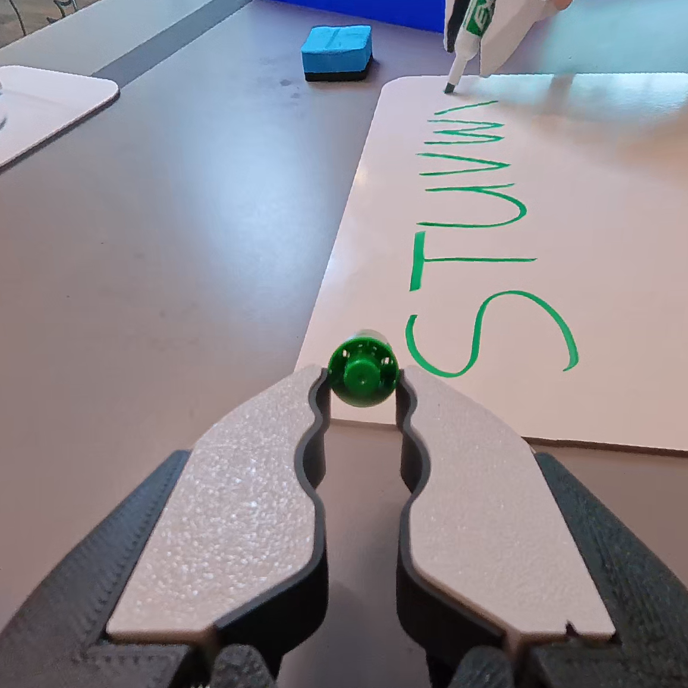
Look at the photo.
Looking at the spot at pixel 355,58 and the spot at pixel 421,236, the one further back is the spot at pixel 355,58.
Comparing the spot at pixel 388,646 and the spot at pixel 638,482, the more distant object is the spot at pixel 638,482.
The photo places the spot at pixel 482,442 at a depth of 0.094m.
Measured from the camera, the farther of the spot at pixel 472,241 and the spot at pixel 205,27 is the spot at pixel 205,27.
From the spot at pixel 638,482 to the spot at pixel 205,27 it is 0.572m.
